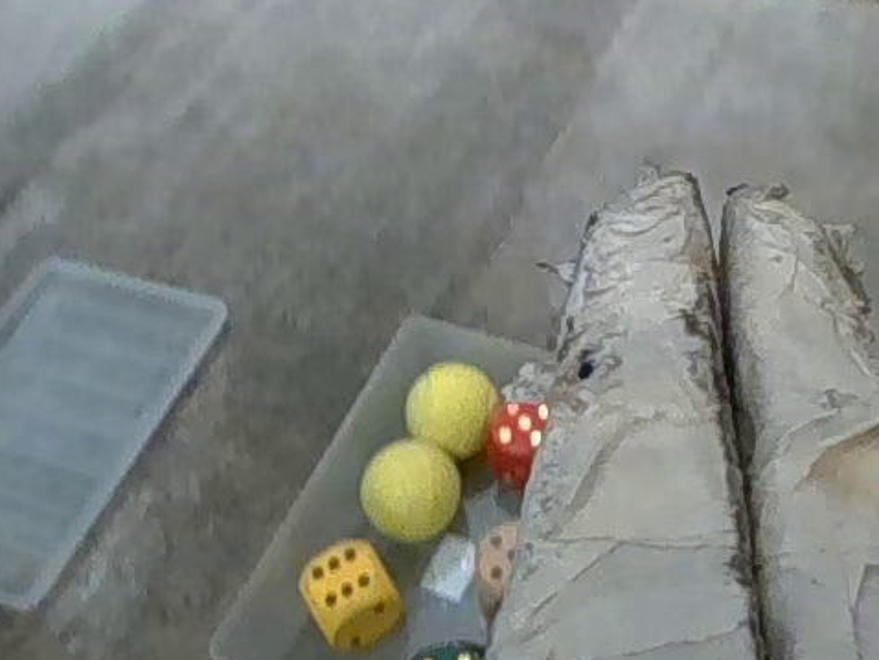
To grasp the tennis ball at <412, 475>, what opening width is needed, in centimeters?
roughly 6.6cm
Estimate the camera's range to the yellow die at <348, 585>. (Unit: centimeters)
roughly 73.9cm
